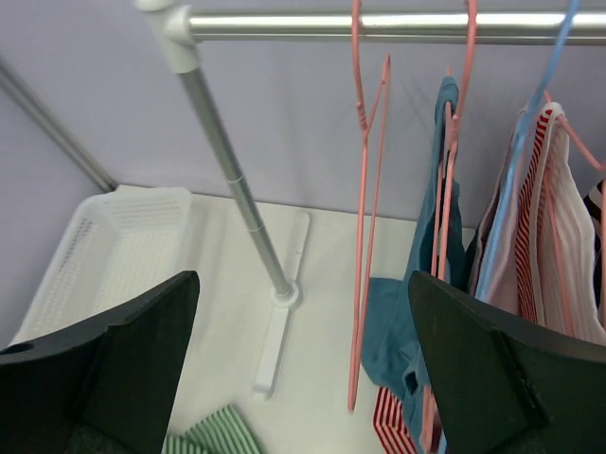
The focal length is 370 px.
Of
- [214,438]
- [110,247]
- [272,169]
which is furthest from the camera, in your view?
[110,247]

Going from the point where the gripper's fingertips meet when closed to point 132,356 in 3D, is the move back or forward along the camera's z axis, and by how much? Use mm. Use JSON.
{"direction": "back", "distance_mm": 56}

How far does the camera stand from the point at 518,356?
0.242 feet

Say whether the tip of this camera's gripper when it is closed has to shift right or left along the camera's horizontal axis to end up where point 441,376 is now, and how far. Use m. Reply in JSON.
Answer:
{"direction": "right", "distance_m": 0.044}

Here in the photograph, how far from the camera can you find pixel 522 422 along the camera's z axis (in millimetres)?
73

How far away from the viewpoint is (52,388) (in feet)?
0.21

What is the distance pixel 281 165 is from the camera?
0.71 meters

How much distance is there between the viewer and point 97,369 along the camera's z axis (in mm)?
78

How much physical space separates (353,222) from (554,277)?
1.504 feet

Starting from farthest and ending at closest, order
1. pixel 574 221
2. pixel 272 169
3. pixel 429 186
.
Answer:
pixel 272 169, pixel 429 186, pixel 574 221

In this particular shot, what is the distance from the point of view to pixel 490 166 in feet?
1.90

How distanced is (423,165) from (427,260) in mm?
251

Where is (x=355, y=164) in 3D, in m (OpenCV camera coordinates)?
(0.086, -0.119, 0.657)

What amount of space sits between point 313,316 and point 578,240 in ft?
1.46

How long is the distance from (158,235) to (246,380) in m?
0.39

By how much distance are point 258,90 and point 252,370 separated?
463 millimetres

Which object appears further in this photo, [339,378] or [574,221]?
[339,378]

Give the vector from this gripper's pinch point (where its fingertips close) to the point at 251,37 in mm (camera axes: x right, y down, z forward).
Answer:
(-35, -148, 95)

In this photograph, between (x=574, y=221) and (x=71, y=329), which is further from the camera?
(x=574, y=221)

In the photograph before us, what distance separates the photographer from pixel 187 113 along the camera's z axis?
66.1 centimetres

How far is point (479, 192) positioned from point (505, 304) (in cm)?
23.5

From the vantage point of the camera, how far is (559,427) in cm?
6.3

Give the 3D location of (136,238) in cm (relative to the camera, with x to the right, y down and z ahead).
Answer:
(-38.7, 1.8, 84.0)

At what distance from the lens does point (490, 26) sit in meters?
0.19

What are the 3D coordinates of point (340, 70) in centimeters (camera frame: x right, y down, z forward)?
(4.6, -22.2, 50.9)

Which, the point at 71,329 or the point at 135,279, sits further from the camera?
the point at 135,279

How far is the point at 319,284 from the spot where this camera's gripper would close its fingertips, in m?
0.56
